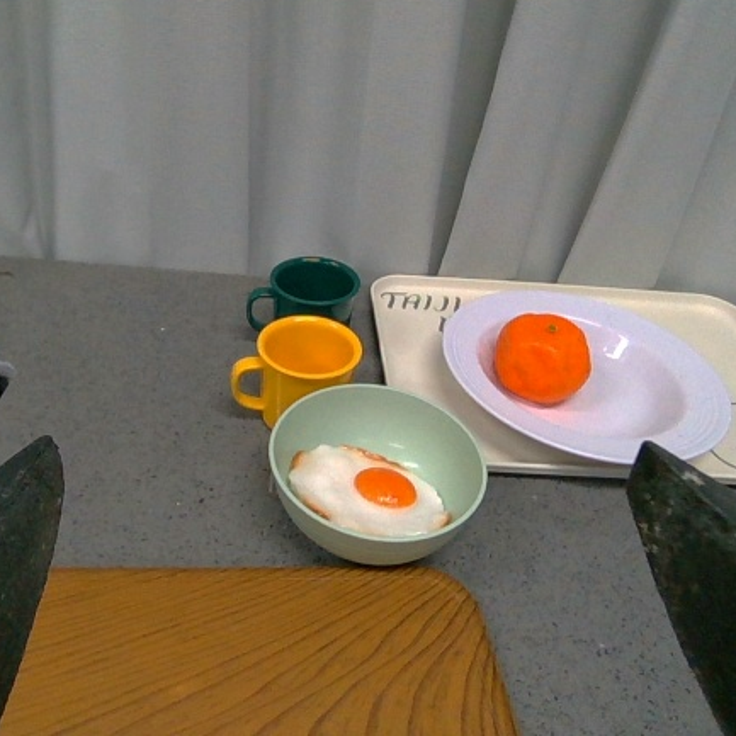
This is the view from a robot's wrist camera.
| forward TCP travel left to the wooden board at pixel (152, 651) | 14.3 centimetres |
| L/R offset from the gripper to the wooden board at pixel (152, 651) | 7.5 centimetres left |
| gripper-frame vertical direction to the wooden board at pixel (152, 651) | down |
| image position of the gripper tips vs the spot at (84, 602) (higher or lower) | higher |
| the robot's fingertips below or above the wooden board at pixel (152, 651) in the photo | above |
